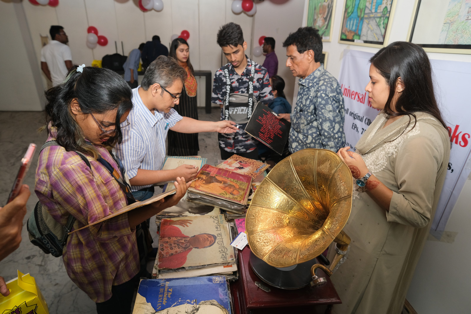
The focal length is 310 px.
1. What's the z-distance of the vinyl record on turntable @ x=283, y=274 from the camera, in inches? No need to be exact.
It's about 46 inches away.
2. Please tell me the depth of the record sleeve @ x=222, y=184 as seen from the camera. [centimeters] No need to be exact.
The depth is 160 centimeters.
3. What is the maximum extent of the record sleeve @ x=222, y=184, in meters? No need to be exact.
Estimated 0.29 meters.
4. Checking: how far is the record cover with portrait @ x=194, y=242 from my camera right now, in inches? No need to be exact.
Looks like 56 inches.
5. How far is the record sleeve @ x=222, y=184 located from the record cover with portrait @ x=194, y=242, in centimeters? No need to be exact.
Best guess: 33 centimeters.
